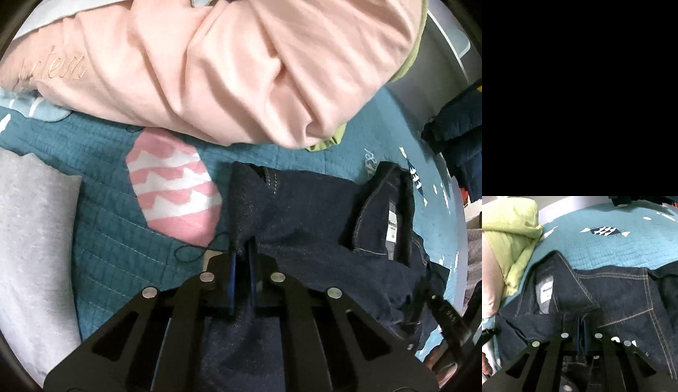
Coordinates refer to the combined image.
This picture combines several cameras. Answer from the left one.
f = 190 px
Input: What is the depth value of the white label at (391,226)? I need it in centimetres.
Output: 20.3
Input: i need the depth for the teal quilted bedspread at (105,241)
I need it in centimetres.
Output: 11.2
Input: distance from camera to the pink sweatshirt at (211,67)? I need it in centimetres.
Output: 8.0
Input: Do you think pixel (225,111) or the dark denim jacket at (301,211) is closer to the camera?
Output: pixel (225,111)
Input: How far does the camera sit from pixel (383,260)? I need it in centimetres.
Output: 17.7
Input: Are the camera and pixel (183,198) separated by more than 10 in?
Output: No.
